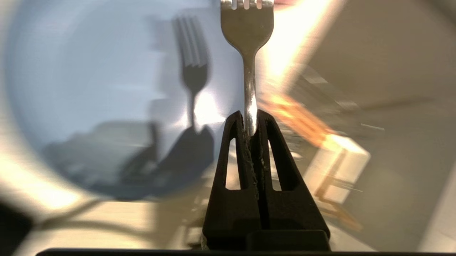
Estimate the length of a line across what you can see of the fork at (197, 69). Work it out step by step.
True size ≈ 2.5 cm
Edge pixels: (181, 73), (207, 68)
Size in the image = √((207 − 181)² + (73 − 68)²) = 26 px
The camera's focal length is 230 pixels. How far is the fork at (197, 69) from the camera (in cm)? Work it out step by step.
Depth = focal length × true size / size in the image = 230 × 2.5 / 26 = 22.1 cm
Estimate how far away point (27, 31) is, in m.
0.19
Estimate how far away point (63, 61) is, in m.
0.20
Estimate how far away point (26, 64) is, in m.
0.19
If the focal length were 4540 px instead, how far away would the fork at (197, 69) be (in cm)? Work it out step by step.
Depth = focal length × true size / size in the image = 4540 × 2.5 / 26 = 436.5 cm
